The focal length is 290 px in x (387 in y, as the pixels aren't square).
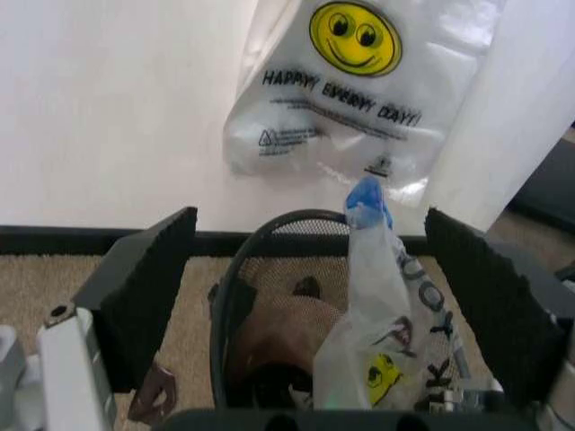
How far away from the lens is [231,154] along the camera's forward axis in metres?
0.400

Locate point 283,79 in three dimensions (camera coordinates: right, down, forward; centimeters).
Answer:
(-0.3, -13.6, 39.0)

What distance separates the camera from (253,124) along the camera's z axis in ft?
1.294

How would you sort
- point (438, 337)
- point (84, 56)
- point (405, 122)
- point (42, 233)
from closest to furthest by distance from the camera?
point (438, 337) → point (84, 56) → point (405, 122) → point (42, 233)

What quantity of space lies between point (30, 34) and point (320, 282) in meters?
0.523

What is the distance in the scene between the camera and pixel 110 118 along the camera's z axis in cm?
39.2

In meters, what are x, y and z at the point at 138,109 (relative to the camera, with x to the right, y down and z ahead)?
(-0.198, -0.108, 0.393)

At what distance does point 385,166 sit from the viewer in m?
0.448

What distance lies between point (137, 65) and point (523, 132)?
664 mm

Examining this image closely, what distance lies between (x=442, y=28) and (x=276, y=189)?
29.6 centimetres

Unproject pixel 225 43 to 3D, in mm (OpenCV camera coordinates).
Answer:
(-75, -162, 366)

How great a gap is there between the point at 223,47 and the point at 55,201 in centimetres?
32.3

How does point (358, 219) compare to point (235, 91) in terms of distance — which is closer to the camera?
point (358, 219)

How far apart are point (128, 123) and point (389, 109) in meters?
0.359

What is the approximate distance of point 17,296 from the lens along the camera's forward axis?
46.0cm

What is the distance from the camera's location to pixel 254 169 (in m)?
0.421

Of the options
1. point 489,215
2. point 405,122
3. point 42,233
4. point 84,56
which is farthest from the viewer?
point 489,215

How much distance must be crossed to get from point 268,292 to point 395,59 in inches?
14.54

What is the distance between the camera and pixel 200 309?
1.699ft

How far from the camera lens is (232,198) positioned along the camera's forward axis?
1.672 ft

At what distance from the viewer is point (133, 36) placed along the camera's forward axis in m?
0.343

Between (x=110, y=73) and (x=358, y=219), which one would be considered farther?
(x=110, y=73)

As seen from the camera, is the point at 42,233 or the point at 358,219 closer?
the point at 358,219
